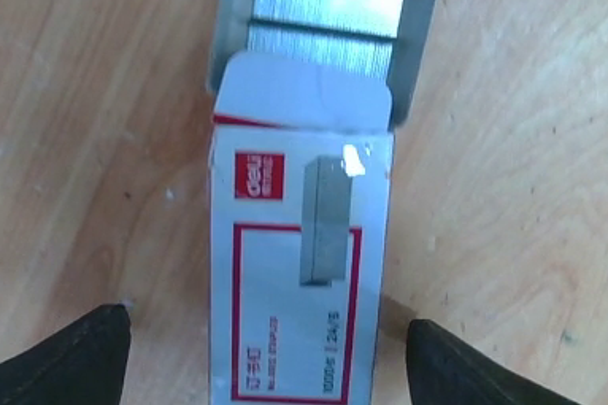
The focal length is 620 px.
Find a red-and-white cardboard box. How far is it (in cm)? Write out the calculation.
Location: (305, 143)
Endpoints: (211, 232), (383, 247)
Span in the image = √((383 - 211)² + (247 - 232)²) = 173 px
Real span ≈ 3.6 cm
Depth = focal length × real span / span in the image = 620 × 3.6 / 173 = 12.9 cm
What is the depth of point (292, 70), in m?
0.123
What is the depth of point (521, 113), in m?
0.137
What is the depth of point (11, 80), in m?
0.138
